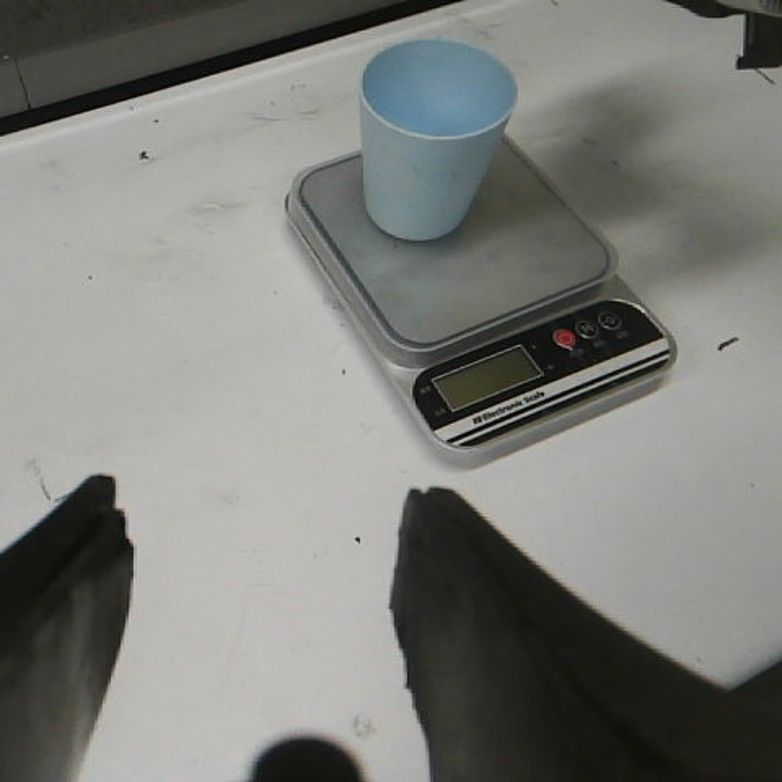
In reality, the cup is 2.6in wide.
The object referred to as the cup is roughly 3.9in long.
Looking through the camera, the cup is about 16.7in away.
